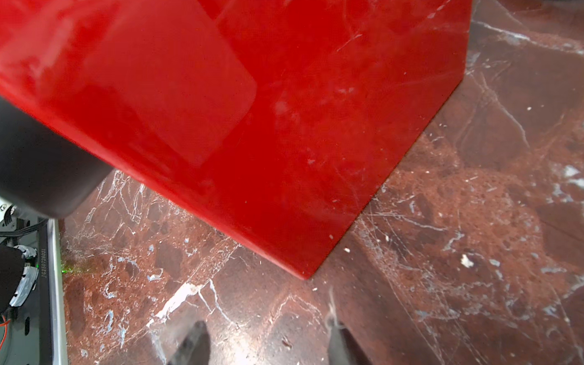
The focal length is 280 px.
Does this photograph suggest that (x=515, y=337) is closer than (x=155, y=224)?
Yes

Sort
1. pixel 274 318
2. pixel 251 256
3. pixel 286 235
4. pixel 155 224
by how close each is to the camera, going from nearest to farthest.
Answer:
pixel 286 235, pixel 274 318, pixel 251 256, pixel 155 224

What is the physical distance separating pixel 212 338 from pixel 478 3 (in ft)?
1.021

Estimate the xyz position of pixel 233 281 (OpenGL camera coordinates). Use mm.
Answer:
(-44, -68, -206)

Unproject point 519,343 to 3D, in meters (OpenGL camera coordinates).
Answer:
(0.110, -0.073, -0.151)

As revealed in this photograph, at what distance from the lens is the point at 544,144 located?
18.1 cm

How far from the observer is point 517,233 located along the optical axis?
0.168 m

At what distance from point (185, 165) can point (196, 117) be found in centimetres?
1.3

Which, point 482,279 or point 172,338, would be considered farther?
point 172,338

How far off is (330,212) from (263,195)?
0.060 meters

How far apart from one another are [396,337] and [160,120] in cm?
16.4

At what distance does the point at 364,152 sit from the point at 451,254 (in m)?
0.077

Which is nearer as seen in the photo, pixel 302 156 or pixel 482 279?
pixel 302 156

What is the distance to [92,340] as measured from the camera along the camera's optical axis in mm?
226

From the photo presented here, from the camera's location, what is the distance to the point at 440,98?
19.9cm

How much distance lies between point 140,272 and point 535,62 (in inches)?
13.00

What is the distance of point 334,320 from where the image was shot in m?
0.178

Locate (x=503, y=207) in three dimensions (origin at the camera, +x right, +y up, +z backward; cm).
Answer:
(12.0, -1.3, -17.5)

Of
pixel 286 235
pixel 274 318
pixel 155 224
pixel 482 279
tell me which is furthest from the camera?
pixel 155 224

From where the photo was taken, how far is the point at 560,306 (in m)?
0.152

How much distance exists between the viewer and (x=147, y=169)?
7.1 centimetres

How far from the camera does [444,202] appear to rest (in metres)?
0.185

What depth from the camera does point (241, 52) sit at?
0.077m
